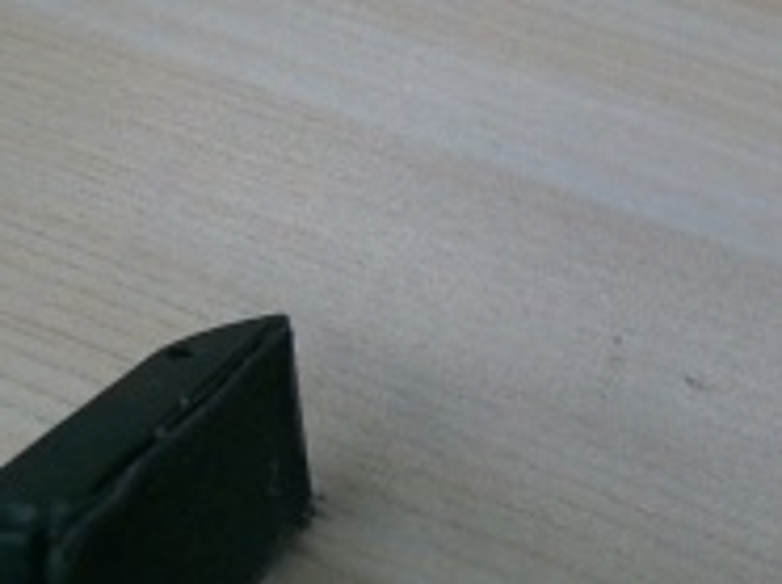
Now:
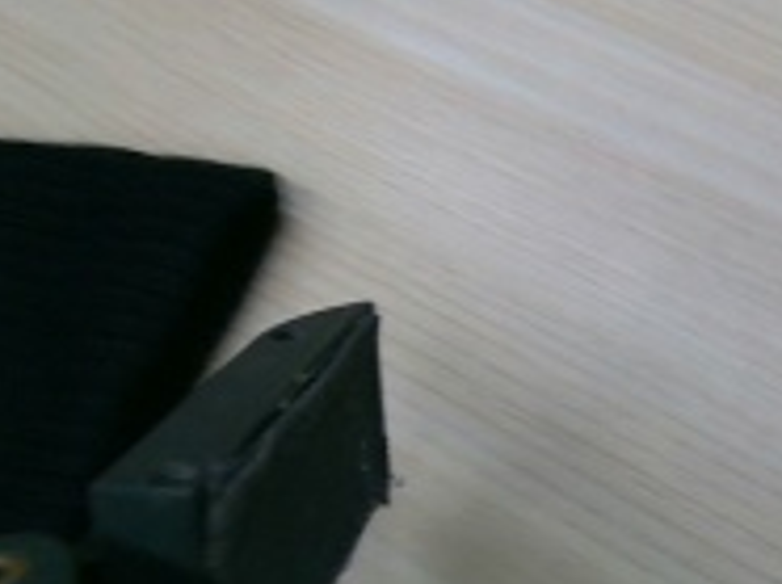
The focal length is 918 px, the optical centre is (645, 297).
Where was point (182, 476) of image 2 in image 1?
on the gripper
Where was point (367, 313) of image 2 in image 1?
on the gripper
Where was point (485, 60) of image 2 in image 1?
out of view
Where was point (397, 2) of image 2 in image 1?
out of view
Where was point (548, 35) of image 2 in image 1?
out of view
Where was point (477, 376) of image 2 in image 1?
out of view
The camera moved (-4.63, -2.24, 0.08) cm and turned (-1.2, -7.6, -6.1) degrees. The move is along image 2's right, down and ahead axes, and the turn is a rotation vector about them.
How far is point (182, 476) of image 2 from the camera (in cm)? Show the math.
Match in image 1: it moves with the camera, so can't triangulate
Depth ≈ 6.1 cm
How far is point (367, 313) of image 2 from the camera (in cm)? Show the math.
Match in image 1: it moves with the camera, so can't triangulate
Depth ≈ 9.0 cm
